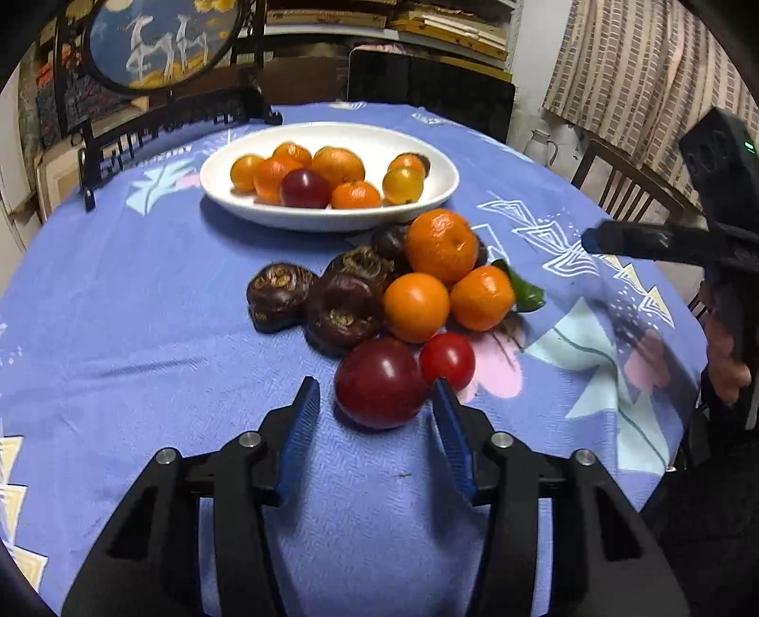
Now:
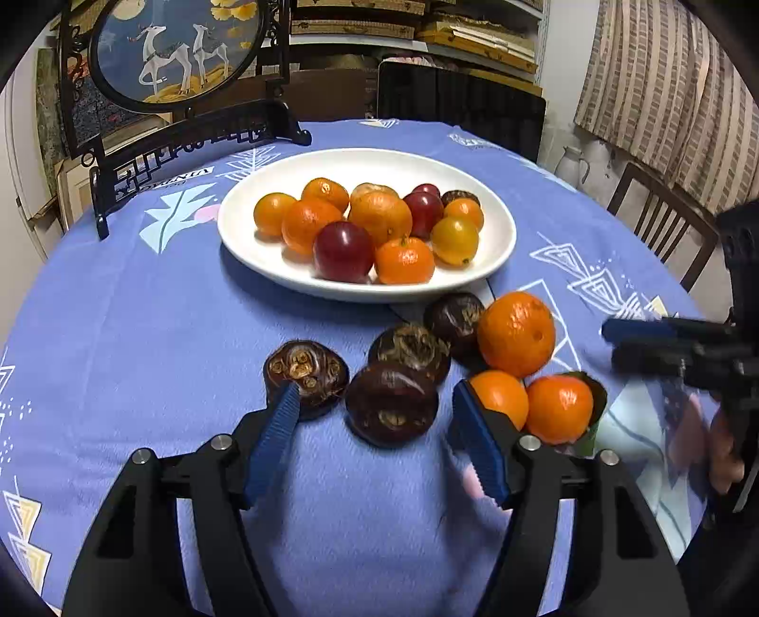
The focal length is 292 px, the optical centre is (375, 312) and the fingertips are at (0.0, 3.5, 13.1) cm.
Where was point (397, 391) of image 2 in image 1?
[344, 286]
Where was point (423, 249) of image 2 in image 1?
[371, 188]
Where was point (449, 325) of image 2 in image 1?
[391, 246]
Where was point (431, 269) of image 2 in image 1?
[377, 204]
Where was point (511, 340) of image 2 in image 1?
[432, 246]
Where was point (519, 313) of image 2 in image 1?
[438, 224]
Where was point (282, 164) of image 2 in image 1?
[254, 136]
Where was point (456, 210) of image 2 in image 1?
[402, 163]
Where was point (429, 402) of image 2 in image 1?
[373, 300]
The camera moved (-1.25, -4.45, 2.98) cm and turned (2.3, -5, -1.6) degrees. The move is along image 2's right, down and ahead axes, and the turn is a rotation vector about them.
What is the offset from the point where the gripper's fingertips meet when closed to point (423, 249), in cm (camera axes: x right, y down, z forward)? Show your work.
Match in image 1: (371, 188)
Lens distortion: too large to triangulate
Estimated depth ≈ 17.9 cm
Right of the camera = (x - centre x) * depth / focal length = (423 - 375) * 17.9 / 292 = 2.9 cm
Down from the camera = (y - centre y) * depth / focal length = (249 - 312) * 17.9 / 292 = -3.9 cm
Offset = (right, down, depth) - fingertips = (2.9, -3.9, 17.9) - (0.0, 3.5, 13.1) = (2.9, -7.4, 4.8) cm
Between the fingers? no
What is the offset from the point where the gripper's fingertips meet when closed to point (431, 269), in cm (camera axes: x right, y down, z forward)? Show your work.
Match in image 1: (377, 204)
Lens distortion: too large to triangulate
Estimated depth ≈ 18.0 cm
Right of the camera = (x - centre x) * depth / focal length = (431 - 375) * 18.0 / 292 = 3.5 cm
Down from the camera = (y - centre y) * depth / focal length = (269 - 312) * 18.0 / 292 = -2.7 cm
Offset = (right, down, depth) - fingertips = (3.5, -2.7, 18.0) - (0.0, 3.5, 13.1) = (3.5, -6.2, 4.9) cm
Between the fingers? no
